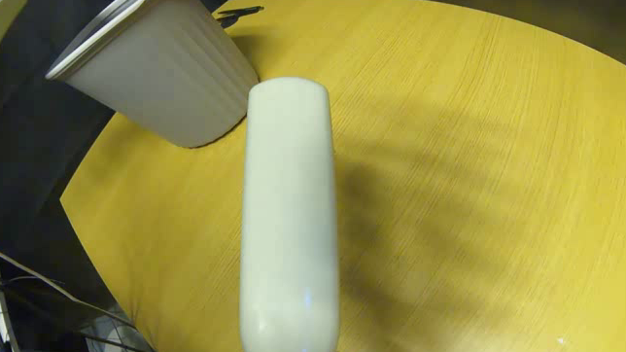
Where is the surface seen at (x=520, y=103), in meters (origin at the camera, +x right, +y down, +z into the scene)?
(0.226, -0.100, 0.276)

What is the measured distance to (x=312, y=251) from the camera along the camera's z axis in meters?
0.092

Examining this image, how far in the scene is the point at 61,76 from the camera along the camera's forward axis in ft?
0.719

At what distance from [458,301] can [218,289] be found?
24.6 cm

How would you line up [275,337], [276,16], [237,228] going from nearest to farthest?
[275,337]
[237,228]
[276,16]

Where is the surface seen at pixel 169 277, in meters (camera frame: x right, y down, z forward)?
(-0.180, 0.141, 0.340)

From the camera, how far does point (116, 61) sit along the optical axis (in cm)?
24.1

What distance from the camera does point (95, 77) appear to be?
0.807ft

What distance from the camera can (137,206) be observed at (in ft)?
1.399

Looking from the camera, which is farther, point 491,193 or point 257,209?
point 491,193

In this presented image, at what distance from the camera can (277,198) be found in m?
0.098

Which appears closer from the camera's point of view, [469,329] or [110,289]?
[469,329]

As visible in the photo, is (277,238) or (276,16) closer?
(277,238)

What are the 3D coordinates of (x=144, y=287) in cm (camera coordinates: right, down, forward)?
(-22.9, 16.5, 35.0)

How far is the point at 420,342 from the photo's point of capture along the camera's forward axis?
211 millimetres

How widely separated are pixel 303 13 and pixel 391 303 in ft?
1.753

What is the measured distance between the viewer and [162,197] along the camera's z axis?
40.9 cm

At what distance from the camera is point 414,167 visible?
28.8cm

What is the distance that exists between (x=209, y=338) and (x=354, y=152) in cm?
27.7

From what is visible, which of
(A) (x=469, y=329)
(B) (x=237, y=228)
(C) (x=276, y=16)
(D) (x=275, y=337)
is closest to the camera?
(D) (x=275, y=337)

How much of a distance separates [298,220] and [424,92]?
291mm

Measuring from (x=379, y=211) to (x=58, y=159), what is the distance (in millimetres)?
916
